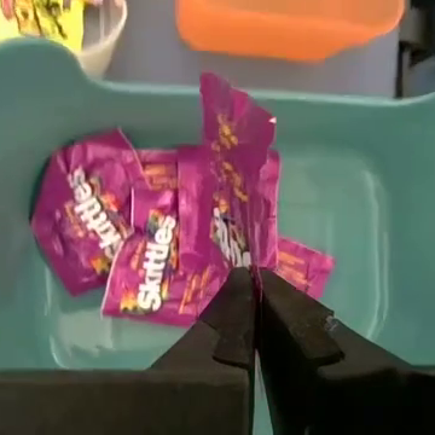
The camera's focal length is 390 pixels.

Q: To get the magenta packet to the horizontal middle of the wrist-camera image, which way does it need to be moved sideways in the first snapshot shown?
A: right
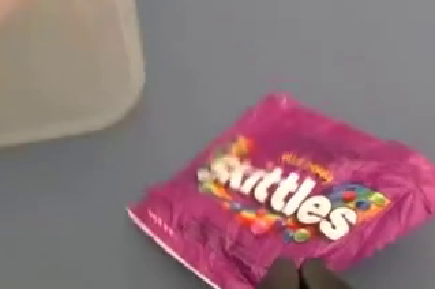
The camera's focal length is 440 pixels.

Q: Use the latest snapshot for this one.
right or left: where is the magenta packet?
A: right
